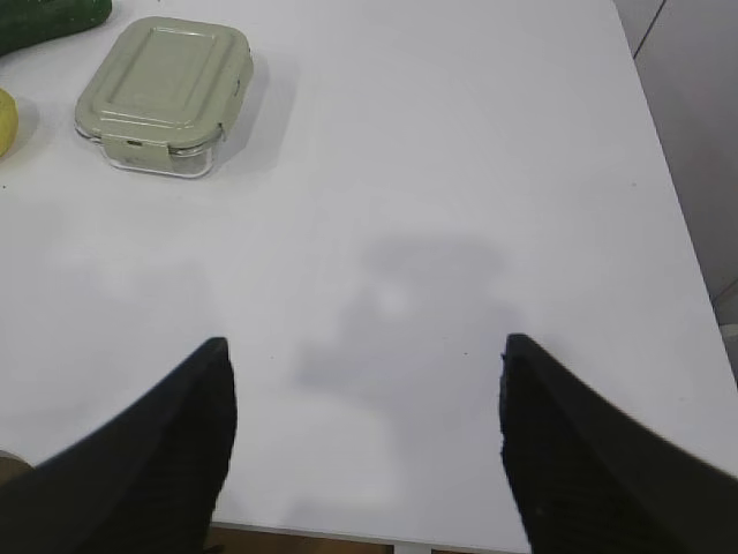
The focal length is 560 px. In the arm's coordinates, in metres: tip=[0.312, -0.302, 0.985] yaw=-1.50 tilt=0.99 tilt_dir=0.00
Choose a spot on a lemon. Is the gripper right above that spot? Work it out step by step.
Lemon: pixel (6, 120)
Going straight down, the gripper lands at: (318, 523)
Gap right in the image ≈ -0.236 m
Gap up in the image ≈ 0.269 m
Image right, in the arm's axes = (cos(yaw), sin(yaw)) = (cos(-1.50), sin(-1.50)) = (0.071, -0.997)
Image up, in the arm's axes = (-sin(yaw), cos(yaw)) = (0.997, 0.071)
Move = gap right · image right + gap up · image up = -0.236 · (0.071, -0.997) + 0.269 · (0.997, 0.071) = (0.251, 0.254) m
New position = tip + move = (0.312, -0.302) + (0.251, 0.254) = (0.563, -0.048) m
Length of the move = √(0.251² + 0.254²) = 0.357 m
Lined up (within 0.02 m)? 0.357 ≥ 0.02, so no
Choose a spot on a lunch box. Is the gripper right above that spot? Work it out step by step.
Lunch box: pixel (168, 91)
Going straight down, the gripper lands at: (318, 523)
Gap right in the image ≈ -0.117 m
Gap up in the image ≈ 0.278 m
Image right, in the arm's axes = (cos(yaw), sin(yaw)) = (cos(-1.50), sin(-1.50)) = (0.071, -0.997)
Image up, in the arm's axes = (-sin(yaw), cos(yaw)) = (0.997, 0.071)
Move = gap right · image right + gap up · image up = -0.117 · (0.071, -0.997) + 0.278 · (0.997, 0.071) = (0.269, 0.136) m
New position = tip + move = (0.312, -0.302) + (0.269, 0.136) = (0.581, -0.166) m
Length of the move = √(0.269² + 0.136²) = 0.301 m
Lined up (within 0.02 m)? 0.301 ≥ 0.02, so no
